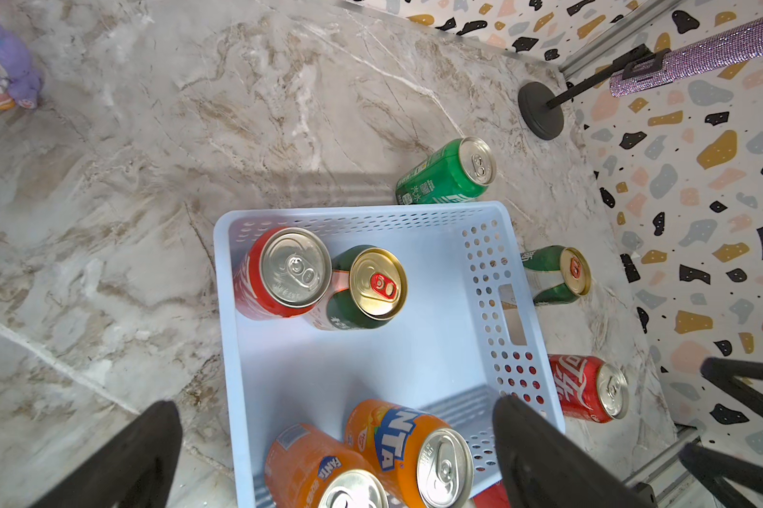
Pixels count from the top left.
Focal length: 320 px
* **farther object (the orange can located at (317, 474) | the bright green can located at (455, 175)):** The bright green can
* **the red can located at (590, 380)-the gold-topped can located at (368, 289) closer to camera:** The gold-topped can
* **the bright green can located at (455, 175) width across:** 55 mm
